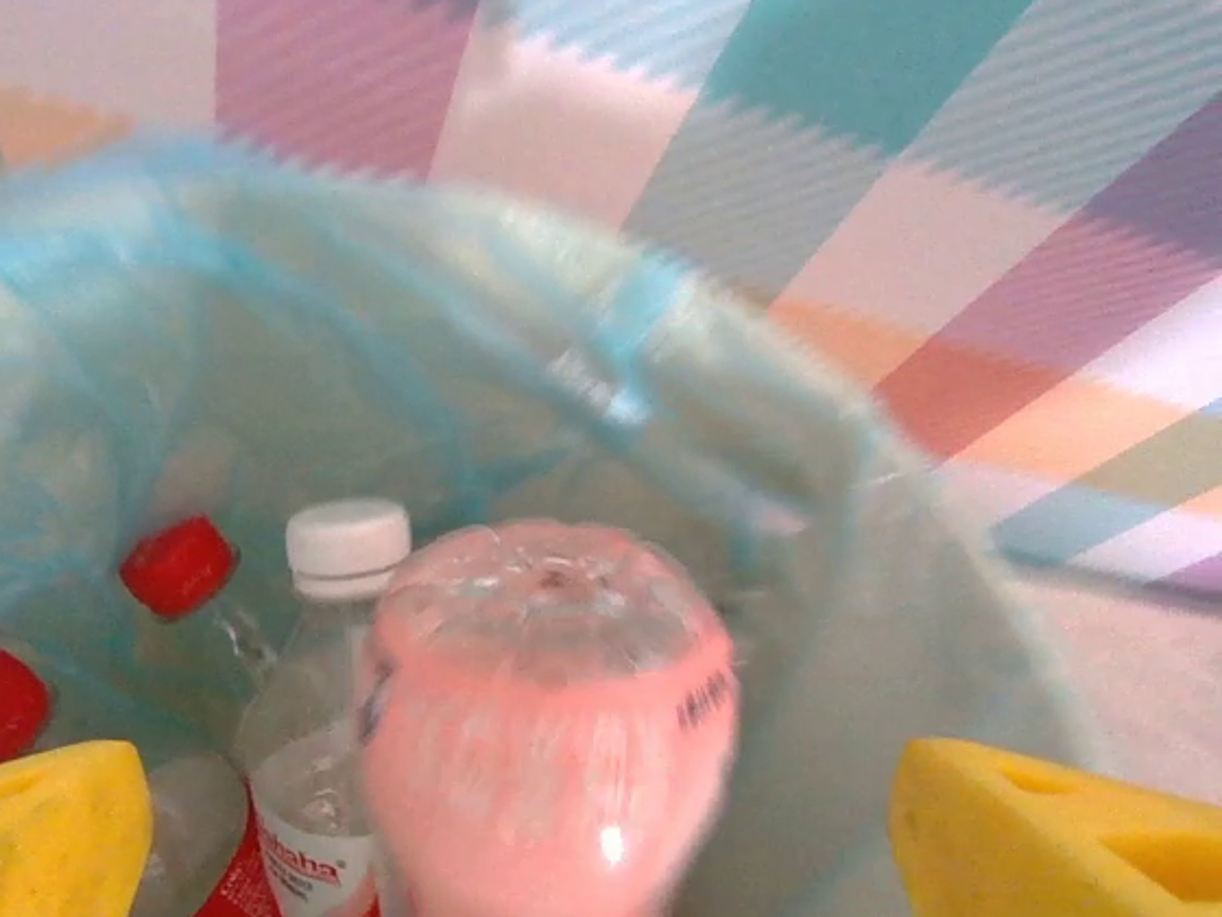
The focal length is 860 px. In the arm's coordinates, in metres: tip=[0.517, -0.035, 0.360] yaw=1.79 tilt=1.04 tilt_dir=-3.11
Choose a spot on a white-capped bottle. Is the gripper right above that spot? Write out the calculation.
White-capped bottle: pixel (345, 551)
Where the gripper would land: (335, 900)
Offset right in the picture ≈ -0.010 m
Offset up in the picture ≈ 0.075 m
Picture right, in the arm's axes = (cos(yaw), sin(yaw)) = (cos(1.79), sin(1.79)) = (-0.217, 0.976)
Picture up, in the arm's axes = (-sin(yaw), cos(yaw)) = (-0.976, -0.217)
Move = offset right × picture right + offset up × picture up = -0.010 × (-0.217, 0.976) + 0.075 × (-0.976, -0.217) = (-0.071, -0.026) m
New position = tip + move = (0.517, -0.035) + (-0.071, -0.026) = (0.446, -0.061) m
Length of the move = √((-0.071)² + (-0.026)²) = 0.076 m
Lined up (within 0.02 m)? 0.076 ≥ 0.02, so no
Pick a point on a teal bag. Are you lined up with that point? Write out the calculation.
Teal bag: pixel (260, 350)
Where the gripper would land: (335, 900)
Offset right in the picture ≈ -0.038 m
Offset up in the picture ≈ 0.114 m
Picture right, in the arm's axes = (cos(yaw), sin(yaw)) = (cos(1.79), sin(1.79)) = (-0.217, 0.976)
Picture up, in the arm's axes = (-sin(yaw), cos(yaw)) = (-0.976, -0.217)
Move = offset right × picture right + offset up × picture up = -0.038 × (-0.217, 0.976) + 0.114 × (-0.976, -0.217) = (-0.103, -0.062) m
New position = tip + move = (0.517, -0.035) + (-0.103, -0.062) = (0.414, -0.097) m
Length of the move = √((-0.103)² + (-0.062)²) = 0.120 m
Lined up (within 0.02 m)? 0.120 ≥ 0.02, so no
